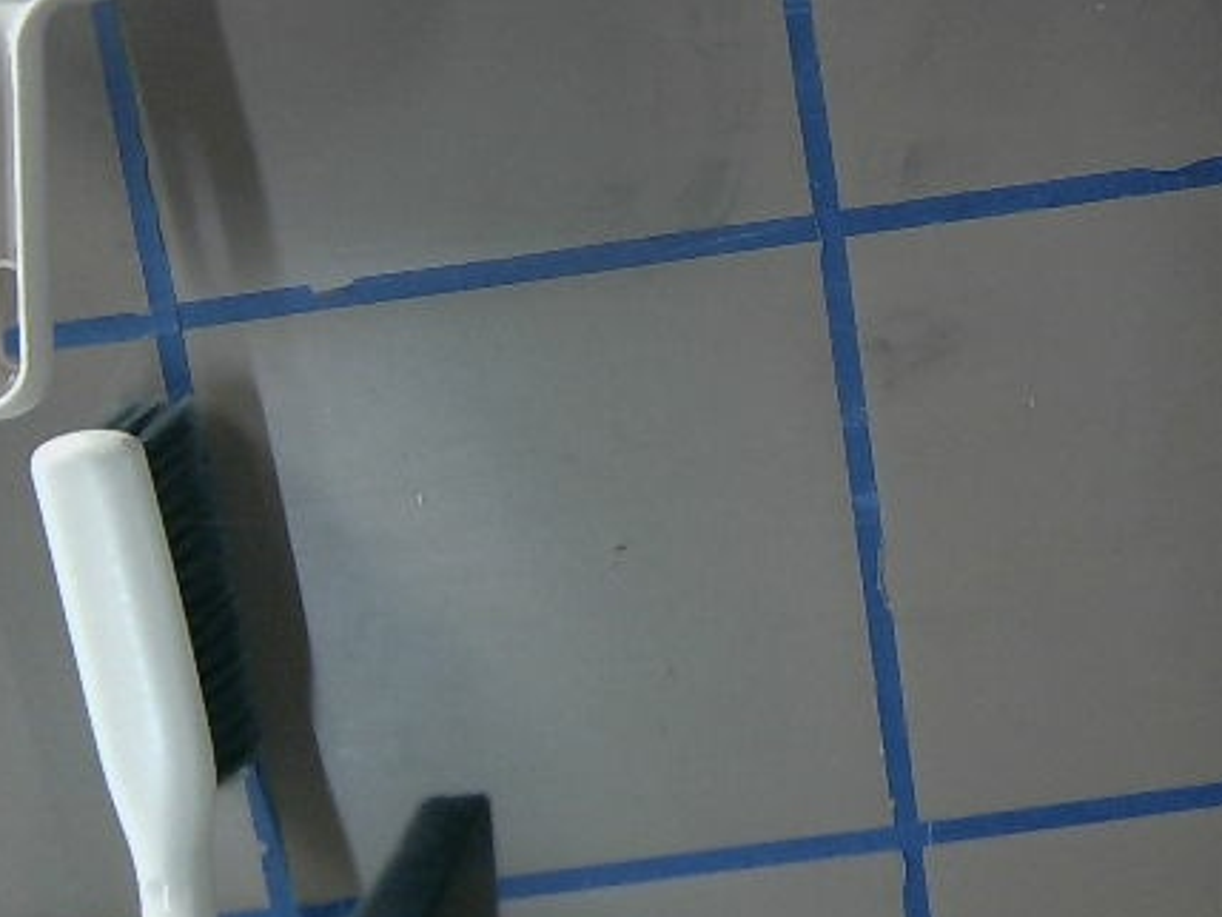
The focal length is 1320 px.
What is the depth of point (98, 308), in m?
0.480
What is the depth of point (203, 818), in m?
0.450
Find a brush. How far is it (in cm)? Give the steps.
Location: (123, 494)
Opposite edges: (91, 726), (250, 692)
Apparent size = √((250 − 91)² + (726 − 692)²) = 163 px
Actual size ≈ 5.6 cm
Depth = focal length × actual size ÷ apparent size = 1320 × 5.6 ÷ 163 = 45.3 cm
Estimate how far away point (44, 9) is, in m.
0.410
